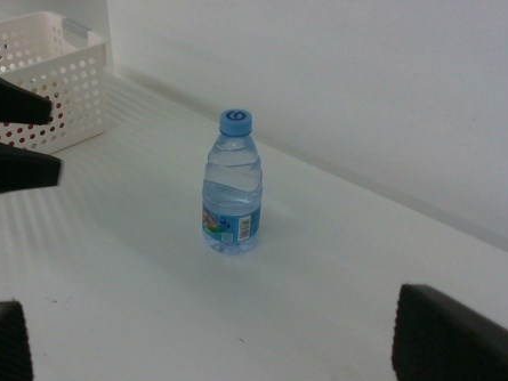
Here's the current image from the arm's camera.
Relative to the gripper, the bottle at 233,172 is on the right.
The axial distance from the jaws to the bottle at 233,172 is 399 millimetres.
